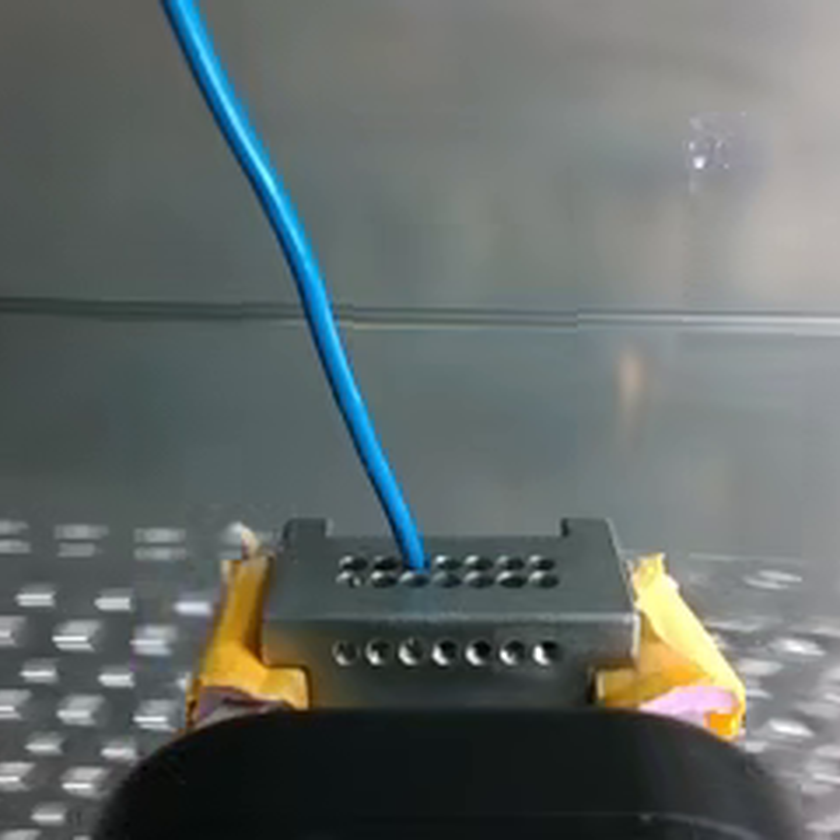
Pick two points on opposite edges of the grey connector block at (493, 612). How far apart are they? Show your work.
True size: about 4.0 cm
Opposite edges: (267, 612), (635, 612)
Size in the image = 635 - 267 = 368 px
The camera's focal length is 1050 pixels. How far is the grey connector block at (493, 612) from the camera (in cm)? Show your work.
Distance from the camera = focal length * true size / size in the image = 1050 * 4.0 / 368 = 11.4 cm
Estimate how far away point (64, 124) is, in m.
0.23
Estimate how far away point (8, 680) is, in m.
0.27
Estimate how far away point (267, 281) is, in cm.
23.1
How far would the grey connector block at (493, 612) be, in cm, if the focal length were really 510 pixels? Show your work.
Distance from the camera = focal length * true size / size in the image = 510 * 4.0 / 368 = 5.5 cm
